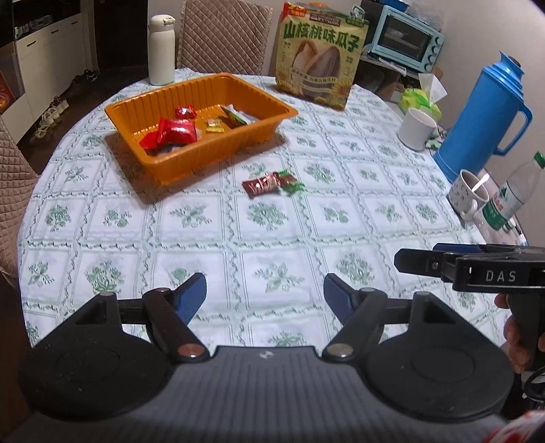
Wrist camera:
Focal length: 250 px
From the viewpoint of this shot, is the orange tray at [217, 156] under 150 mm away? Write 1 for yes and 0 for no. 0
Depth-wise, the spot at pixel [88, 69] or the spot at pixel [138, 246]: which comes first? The spot at pixel [138, 246]
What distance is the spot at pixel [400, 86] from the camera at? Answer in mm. About 1115 mm
